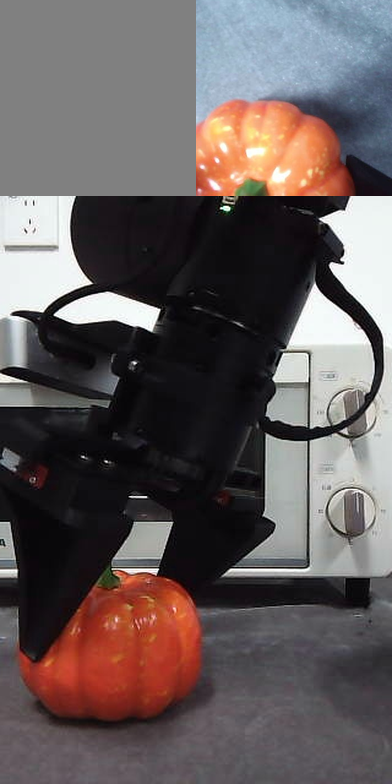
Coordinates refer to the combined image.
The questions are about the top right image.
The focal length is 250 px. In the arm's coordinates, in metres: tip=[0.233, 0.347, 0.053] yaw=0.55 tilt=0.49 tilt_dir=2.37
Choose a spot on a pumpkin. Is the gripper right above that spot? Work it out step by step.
Pumpkin: at (259, 173)
Where the gripper would land: (262, 165)
Offset right in the picture ~ 0.003 m
Offset up in the picture ~ 0.001 m
Picture right, in the arm's axes = (cos(yaw), sin(yaw)) = (cos(0.55), sin(0.55)) = (0.853, 0.523)
Picture up, in the arm's axes = (-sin(yaw), cos(yaw)) = (-0.523, 0.853)
Move = offset right * picture right + offset up * picture up = 0.003 * (0.853, 0.523) + 0.001 * (-0.523, 0.853) = (0.002, 0.002) m
Target = tip + move = (0.233, 0.347) + (0.002, 0.002) = (0.235, 0.349) m
Distance to move = sqrt(0.002**2 + 0.002**2) = 0.003 m
Lined up (within 0.02 m)? 0.003 < 0.02, so yes
